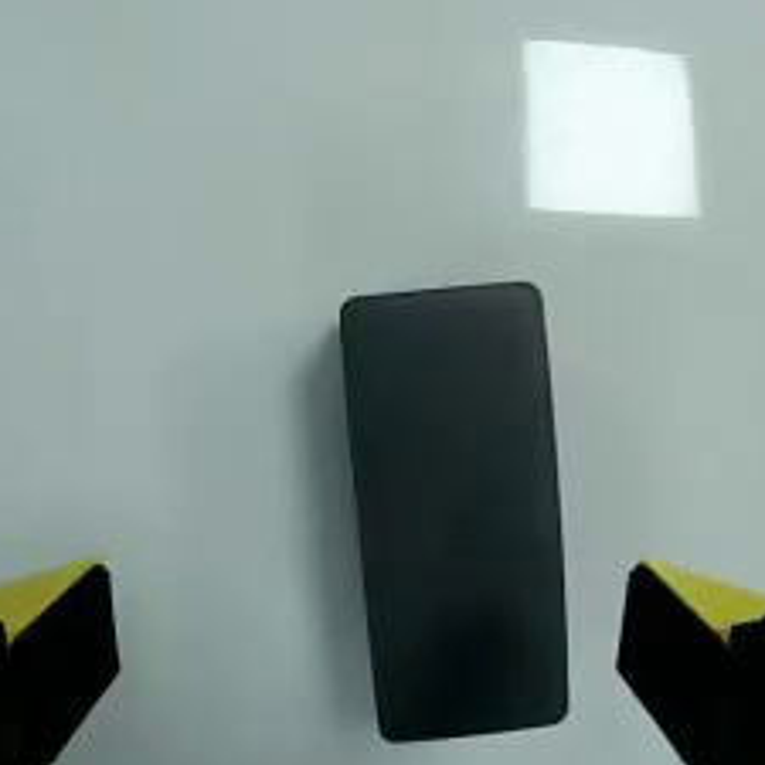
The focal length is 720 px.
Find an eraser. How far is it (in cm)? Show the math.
Pixel: (450, 508)
Edges: (354, 522), (557, 503)
Apparent size = √((557 - 354)² + (522 - 503)²) = 204 px
Physical size ≈ 4.5 cm
Depth = focal length × physical size / apparent size = 720 × 4.5 / 204 = 15.9 cm
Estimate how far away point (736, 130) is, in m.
0.199
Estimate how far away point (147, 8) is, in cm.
20.7
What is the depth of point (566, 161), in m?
0.200
